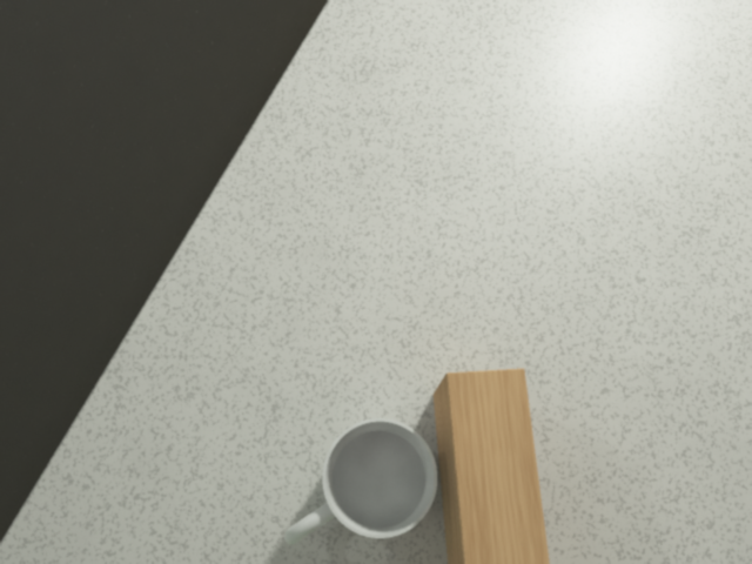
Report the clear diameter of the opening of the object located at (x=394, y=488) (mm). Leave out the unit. 69
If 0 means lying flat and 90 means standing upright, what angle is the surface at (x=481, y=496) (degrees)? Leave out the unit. 0
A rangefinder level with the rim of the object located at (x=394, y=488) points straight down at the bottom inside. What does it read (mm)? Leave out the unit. 59
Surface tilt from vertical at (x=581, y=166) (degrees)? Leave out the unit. 90
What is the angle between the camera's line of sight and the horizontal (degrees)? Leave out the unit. 72
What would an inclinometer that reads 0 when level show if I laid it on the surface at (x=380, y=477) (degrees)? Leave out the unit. 0
